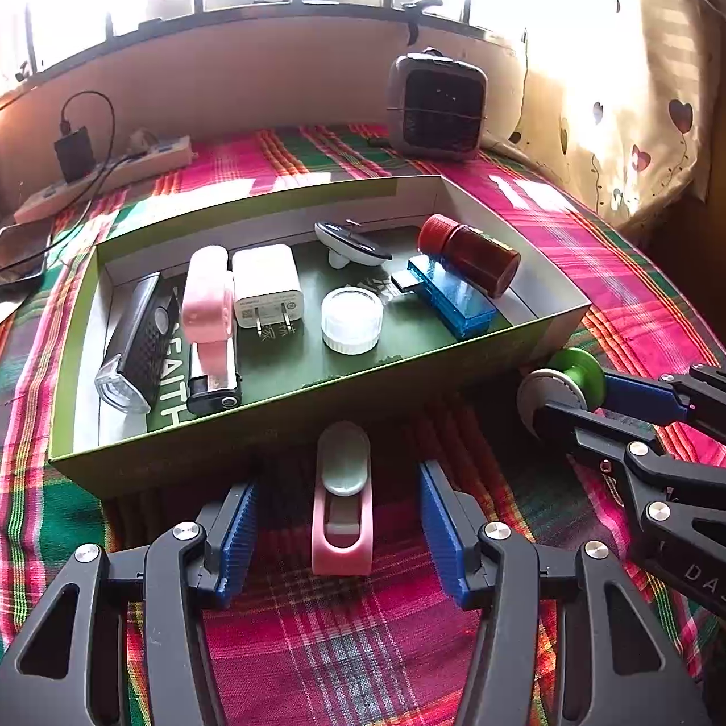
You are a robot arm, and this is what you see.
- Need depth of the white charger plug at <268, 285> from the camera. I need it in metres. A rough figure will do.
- about 0.16 m
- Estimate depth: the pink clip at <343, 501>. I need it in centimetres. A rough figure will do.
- about 10 cm
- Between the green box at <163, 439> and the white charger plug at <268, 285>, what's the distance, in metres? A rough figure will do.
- about 0.09 m
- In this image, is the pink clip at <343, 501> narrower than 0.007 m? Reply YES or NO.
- NO
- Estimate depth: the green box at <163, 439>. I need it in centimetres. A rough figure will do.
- about 10 cm
